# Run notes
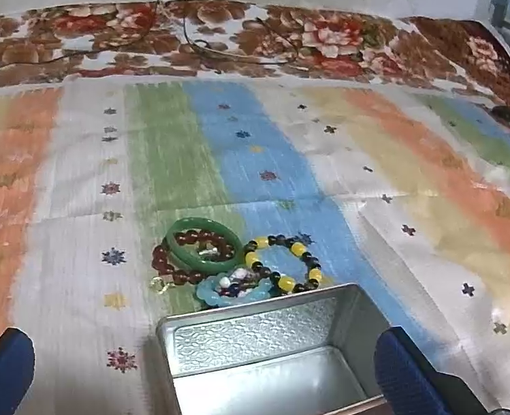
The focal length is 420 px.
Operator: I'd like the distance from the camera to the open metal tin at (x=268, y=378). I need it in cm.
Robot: Its depth is about 28.6 centimeters.
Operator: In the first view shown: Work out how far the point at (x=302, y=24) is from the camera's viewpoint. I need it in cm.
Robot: 105.2 centimeters.
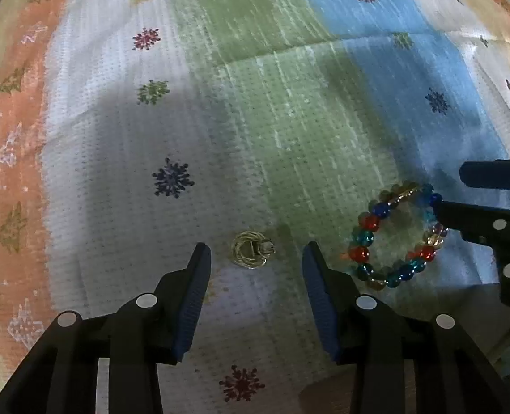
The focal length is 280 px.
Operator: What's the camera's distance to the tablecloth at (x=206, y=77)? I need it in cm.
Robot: Roughly 15.7 centimeters from the viewpoint.
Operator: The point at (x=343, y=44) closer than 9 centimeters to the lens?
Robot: no
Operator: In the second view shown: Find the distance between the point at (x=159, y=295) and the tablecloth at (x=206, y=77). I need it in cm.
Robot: I get 13.2 centimeters.
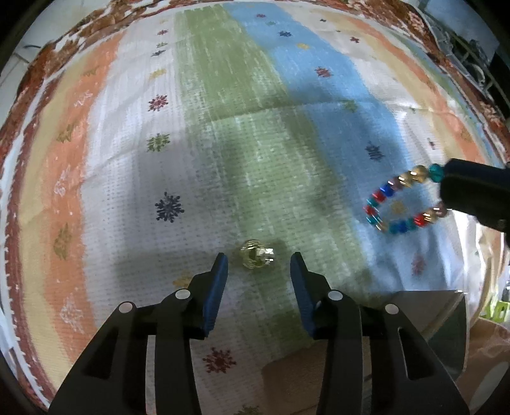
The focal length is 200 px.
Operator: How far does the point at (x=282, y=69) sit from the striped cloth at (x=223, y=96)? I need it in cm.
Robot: Close to 8.1 centimeters.
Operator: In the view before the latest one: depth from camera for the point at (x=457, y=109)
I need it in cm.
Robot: Roughly 15.8 centimeters.
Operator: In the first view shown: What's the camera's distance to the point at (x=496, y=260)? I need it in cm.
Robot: It's about 43.1 centimeters away.
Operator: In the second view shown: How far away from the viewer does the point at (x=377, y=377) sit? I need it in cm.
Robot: That's 5.2 centimeters.
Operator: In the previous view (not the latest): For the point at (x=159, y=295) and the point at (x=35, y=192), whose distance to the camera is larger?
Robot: My answer is the point at (x=35, y=192).
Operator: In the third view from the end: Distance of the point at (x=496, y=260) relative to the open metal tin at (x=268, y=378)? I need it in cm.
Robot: roughly 31.6 centimeters
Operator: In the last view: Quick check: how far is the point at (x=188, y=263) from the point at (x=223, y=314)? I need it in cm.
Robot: I'd say 4.2 centimeters.
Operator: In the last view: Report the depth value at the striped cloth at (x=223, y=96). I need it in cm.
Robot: Maybe 16.3 centimeters.
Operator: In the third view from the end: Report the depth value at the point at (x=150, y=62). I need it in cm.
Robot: It's 85.5 centimeters away.
